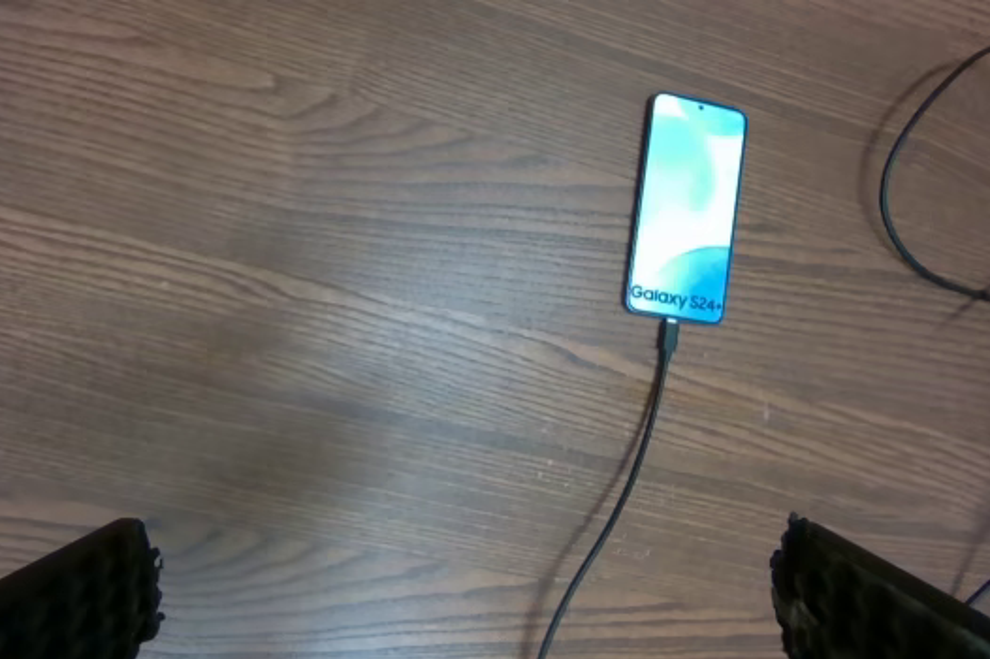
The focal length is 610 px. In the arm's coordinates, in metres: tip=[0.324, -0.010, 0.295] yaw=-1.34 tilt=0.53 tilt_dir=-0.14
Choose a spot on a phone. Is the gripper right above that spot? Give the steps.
Phone: pixel (680, 262)
Spot straight below the gripper: (348, 409)
Error right in the image ≈ 0.227 m
Error up in the image ≈ 0.102 m
Image right, in the arm's axes = (cos(yaw), sin(yaw)) = (cos(-1.34), sin(-1.34)) = (0.229, -0.973)
Image up, in the arm's axes = (-sin(yaw), cos(yaw)) = (0.973, 0.229)
Move = error right · image right + error up · image up = 0.227 · (0.229, -0.973) + 0.102 · (0.973, 0.229) = (0.151, -0.198) m
Goal = tip + move = (0.324, -0.010) + (0.151, -0.198) = (0.475, -0.208) m
Length of the move = √(0.151² + (-0.198)²) = 0.249 m
Lined up (within 0.02 m)? 0.249 ≥ 0.02, so no
